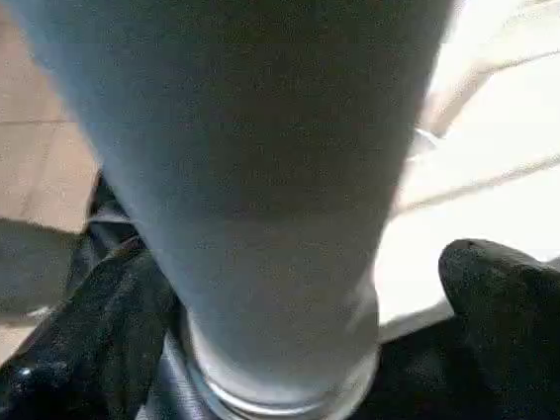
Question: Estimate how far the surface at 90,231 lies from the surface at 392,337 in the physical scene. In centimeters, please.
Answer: 13.1 cm

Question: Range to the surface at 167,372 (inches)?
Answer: 5.9 in

